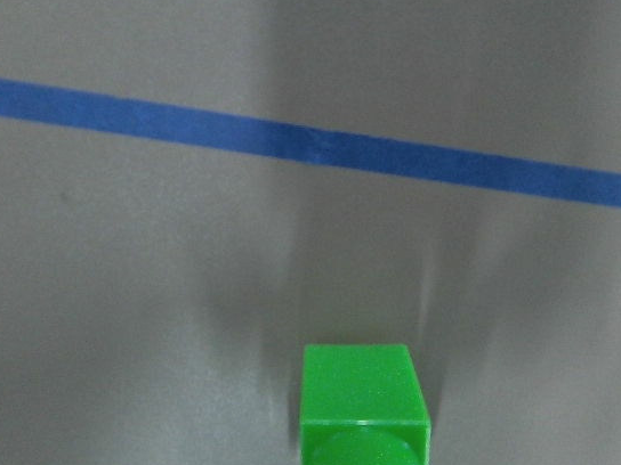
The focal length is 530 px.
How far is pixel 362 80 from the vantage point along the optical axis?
0.142 m

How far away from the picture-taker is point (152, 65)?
0.454 ft

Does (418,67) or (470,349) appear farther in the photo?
(470,349)

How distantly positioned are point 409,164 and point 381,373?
5.8cm

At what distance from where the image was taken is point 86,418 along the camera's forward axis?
16.4cm

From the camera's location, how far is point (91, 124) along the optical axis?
0.141 metres

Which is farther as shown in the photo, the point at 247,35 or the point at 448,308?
the point at 448,308

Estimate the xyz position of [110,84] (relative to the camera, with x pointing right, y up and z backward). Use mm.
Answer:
(-53, 39, -139)

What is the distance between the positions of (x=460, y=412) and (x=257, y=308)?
74 mm

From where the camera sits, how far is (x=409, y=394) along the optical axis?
13.3 centimetres

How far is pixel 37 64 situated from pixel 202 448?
0.122m

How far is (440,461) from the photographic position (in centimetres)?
17.3

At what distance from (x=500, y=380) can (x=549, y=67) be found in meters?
0.095

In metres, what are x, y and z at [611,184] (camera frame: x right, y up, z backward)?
(0.087, 0.014, -0.152)

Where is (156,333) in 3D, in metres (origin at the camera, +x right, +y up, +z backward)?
(-0.046, -0.030, -0.158)

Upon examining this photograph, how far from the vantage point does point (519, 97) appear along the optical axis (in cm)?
14.5

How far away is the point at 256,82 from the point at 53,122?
0.055m

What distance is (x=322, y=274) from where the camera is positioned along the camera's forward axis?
0.510 feet

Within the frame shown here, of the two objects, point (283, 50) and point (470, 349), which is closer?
point (283, 50)

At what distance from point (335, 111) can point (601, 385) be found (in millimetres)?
122

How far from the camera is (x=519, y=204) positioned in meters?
0.153
